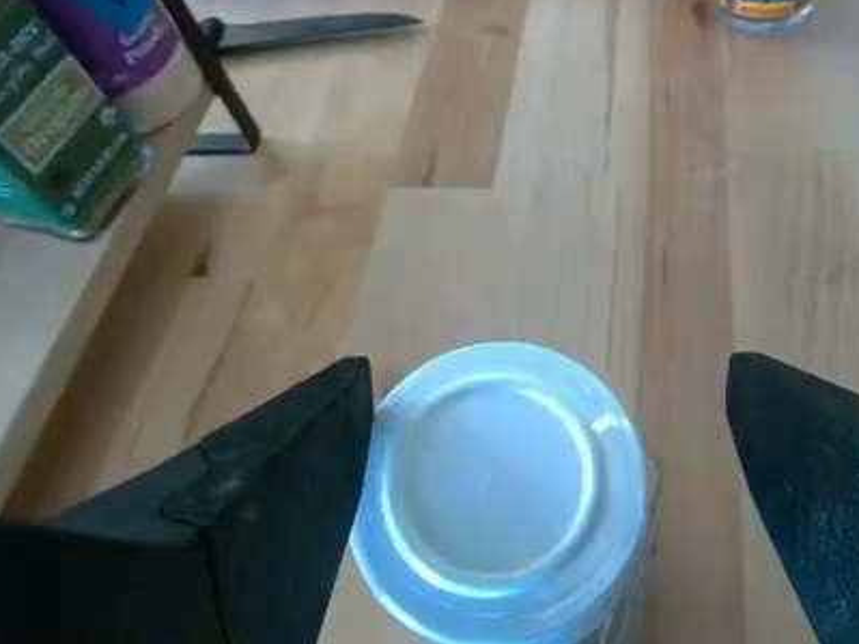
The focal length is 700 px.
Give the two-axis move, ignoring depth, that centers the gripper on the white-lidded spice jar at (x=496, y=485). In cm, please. 0.8cm left / 0.7cm down
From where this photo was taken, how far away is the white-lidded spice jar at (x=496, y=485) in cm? 9.8cm
